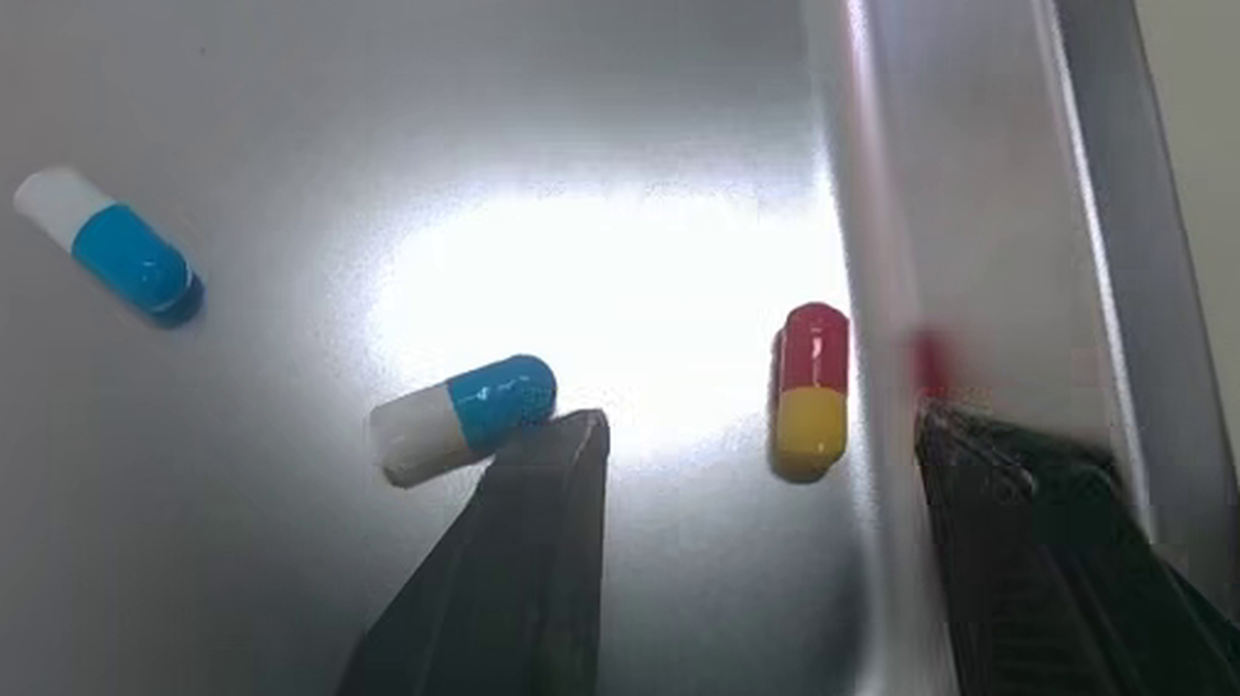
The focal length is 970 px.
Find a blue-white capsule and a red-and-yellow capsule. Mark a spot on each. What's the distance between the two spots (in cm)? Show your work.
Blue-white capsule: at (442, 427), depth ≈ 10.7 cm
Red-and-yellow capsule: at (812, 349), depth ≈ 11.2 cm
Gap in the image plane ≈ 4.3 cm
Depth gap = 11.2 - 10.7 = 0.5 cm
Total distance = √(gap in the image plane² + depth gap²) = √(4.3² + 0.5²) = 4.3 cm
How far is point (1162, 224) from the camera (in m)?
0.099
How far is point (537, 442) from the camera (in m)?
0.089
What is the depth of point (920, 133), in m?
0.120
